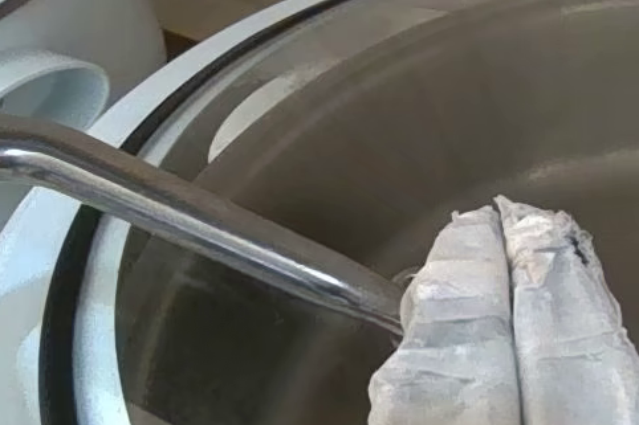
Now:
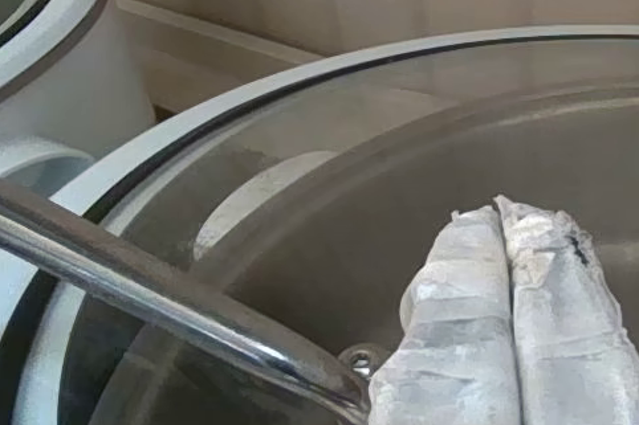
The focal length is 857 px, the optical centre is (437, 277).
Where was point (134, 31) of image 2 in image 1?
out of view
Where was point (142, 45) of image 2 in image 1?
out of view
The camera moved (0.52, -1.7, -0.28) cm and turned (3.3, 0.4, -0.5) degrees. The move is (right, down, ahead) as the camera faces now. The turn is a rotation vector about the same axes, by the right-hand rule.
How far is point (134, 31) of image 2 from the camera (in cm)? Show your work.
In image 1: out of view, so can't triangulate
Depth ≈ 64.1 cm
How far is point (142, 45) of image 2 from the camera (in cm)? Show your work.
In image 1: out of view, so can't triangulate
Depth ≈ 63.5 cm
